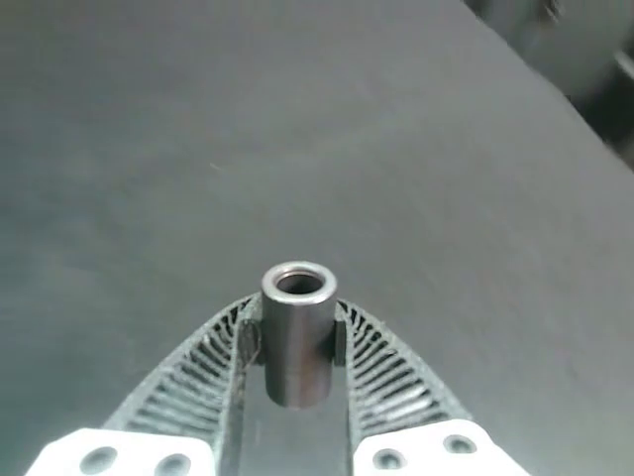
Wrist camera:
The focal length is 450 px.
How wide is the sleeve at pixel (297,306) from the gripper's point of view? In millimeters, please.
19
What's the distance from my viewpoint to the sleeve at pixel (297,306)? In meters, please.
0.113
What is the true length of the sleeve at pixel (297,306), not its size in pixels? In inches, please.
1.7
